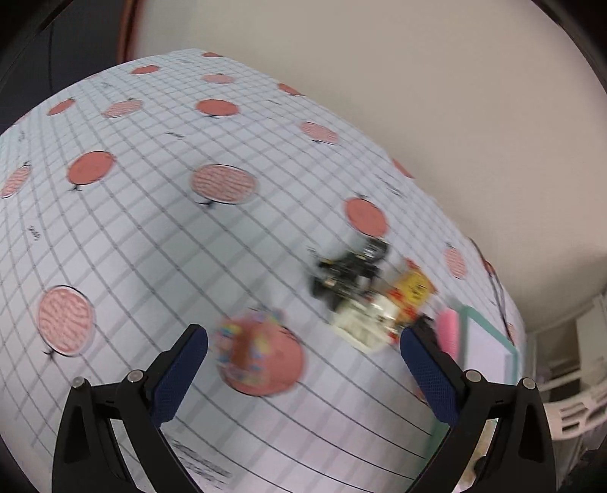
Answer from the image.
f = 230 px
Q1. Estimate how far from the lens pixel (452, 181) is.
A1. Approx. 16 inches

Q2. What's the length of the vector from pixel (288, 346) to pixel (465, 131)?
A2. Approx. 19 inches

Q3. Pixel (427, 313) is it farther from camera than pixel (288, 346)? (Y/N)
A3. Y

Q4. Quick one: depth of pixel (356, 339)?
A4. Approx. 8 inches

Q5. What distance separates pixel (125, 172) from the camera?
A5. Approx. 8 inches

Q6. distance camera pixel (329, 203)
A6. Approx. 11 inches

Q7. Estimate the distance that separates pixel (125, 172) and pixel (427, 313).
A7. Approx. 16 inches

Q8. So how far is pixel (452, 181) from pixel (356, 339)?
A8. Approx. 17 inches

